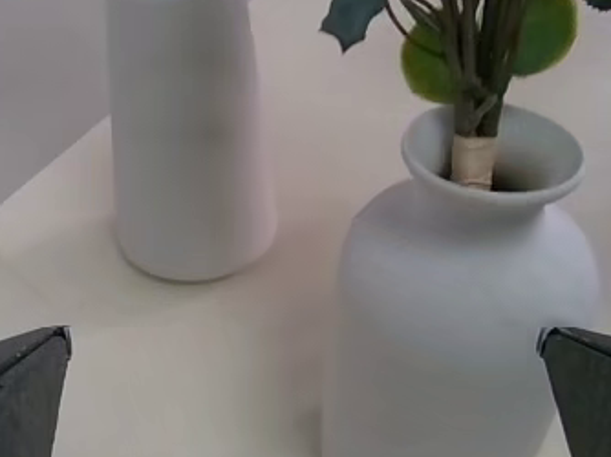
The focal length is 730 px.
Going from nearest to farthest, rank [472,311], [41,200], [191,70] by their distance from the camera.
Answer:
[472,311] → [191,70] → [41,200]

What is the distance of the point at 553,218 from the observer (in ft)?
0.671

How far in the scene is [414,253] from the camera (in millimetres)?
193

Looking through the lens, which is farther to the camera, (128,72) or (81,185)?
(81,185)

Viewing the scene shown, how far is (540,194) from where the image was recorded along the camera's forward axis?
7.27 inches

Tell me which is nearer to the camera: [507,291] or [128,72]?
[507,291]

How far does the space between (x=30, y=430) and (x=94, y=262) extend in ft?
0.948

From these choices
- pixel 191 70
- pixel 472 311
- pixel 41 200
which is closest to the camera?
pixel 472 311

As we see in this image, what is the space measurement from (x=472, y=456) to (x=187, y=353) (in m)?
0.144

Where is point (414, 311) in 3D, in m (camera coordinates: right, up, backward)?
(0.028, -0.022, -0.193)

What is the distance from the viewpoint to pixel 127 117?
30.4 cm

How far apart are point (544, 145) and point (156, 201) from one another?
0.174m

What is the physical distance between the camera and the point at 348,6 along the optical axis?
0.632ft

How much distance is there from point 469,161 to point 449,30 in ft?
0.121

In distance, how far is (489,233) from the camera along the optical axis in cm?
18.9

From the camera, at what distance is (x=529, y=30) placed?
18.9cm

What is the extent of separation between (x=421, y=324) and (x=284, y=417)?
11.5cm

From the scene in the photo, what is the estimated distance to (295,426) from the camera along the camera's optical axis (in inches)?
11.22

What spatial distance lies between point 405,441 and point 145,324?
0.154m

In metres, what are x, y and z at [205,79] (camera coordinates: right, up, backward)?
(-0.040, 0.058, -0.289)

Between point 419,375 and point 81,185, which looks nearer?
point 419,375

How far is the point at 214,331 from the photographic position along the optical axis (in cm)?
32.6

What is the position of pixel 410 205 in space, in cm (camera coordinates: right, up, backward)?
(2.8, 0.6, -20.0)
